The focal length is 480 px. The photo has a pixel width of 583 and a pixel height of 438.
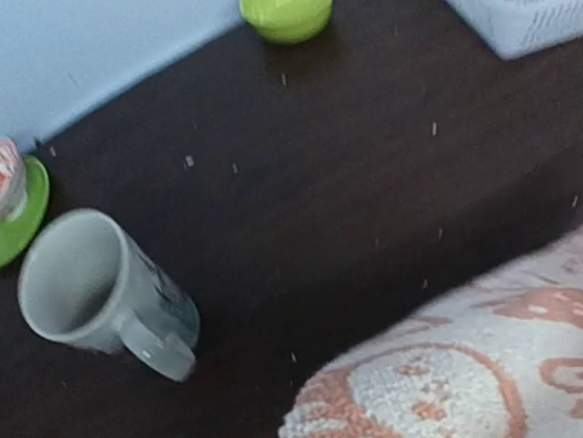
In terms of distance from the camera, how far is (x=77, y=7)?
500mm

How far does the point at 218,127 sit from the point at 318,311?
23.8 centimetres

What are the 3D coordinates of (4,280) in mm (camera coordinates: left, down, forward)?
(333, 67, 488)

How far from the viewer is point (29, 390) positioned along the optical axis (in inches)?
16.37

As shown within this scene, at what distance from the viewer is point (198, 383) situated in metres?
0.385

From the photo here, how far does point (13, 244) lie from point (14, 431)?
20.5 cm

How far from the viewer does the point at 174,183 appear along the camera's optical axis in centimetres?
49.1

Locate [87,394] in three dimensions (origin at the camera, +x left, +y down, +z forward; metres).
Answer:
(0.193, 0.160, 0.401)

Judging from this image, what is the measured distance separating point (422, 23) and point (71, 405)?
561mm

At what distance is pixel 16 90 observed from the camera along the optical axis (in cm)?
54.1

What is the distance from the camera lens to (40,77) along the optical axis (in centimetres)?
54.6

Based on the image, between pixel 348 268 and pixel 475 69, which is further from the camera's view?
pixel 475 69

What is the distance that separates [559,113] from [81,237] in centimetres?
45.3

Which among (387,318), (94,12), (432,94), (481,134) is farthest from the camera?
(94,12)

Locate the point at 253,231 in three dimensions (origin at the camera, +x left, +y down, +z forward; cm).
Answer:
(3.5, 1.2, 44.2)

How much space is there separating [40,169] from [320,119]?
33.9 cm

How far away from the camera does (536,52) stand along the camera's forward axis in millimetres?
473

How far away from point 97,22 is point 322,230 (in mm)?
381

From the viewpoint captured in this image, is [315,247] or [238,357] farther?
[315,247]

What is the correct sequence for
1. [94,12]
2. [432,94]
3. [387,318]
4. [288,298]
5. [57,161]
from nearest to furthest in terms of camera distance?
1. [387,318]
2. [288,298]
3. [432,94]
4. [94,12]
5. [57,161]

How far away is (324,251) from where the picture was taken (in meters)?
0.416

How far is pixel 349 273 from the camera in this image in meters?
0.401

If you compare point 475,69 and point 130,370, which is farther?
point 475,69
